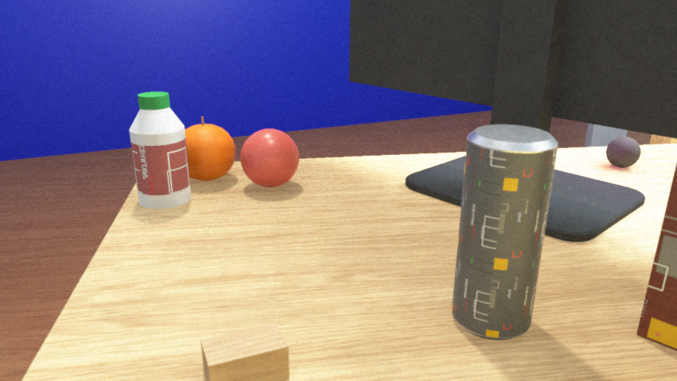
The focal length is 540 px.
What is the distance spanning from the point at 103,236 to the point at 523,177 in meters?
2.387

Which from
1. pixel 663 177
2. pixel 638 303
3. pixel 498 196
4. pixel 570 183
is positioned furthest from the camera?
pixel 663 177

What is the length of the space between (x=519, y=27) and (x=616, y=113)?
124 millimetres

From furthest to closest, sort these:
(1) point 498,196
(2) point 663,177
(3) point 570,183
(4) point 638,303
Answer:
1. (2) point 663,177
2. (3) point 570,183
3. (4) point 638,303
4. (1) point 498,196

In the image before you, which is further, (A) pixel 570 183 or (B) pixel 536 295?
(A) pixel 570 183

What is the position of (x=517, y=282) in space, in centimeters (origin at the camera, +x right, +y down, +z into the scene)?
(11.1, 5.7, 33.7)

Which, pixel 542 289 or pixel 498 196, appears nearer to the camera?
pixel 498 196

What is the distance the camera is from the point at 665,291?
0.342 meters

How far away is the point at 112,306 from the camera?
392 mm

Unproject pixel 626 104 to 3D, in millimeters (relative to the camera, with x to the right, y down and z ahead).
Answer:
(268, -80, 504)

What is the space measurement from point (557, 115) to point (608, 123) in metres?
0.051

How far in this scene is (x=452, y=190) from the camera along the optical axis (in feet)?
1.945

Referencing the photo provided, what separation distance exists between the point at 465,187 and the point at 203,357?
0.188 m

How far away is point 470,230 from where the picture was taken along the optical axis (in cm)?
34.0

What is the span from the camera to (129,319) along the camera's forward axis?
377 millimetres

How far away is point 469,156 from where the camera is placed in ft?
1.086

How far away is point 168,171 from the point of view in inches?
21.83

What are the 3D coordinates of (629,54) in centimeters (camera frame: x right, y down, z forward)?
(26.4, -12.4, 49.2)

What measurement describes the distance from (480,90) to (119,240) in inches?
16.23

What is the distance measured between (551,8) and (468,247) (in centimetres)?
28.8

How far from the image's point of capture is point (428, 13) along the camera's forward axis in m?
0.641

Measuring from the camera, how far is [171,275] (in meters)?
0.434

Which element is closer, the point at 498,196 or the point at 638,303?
the point at 498,196
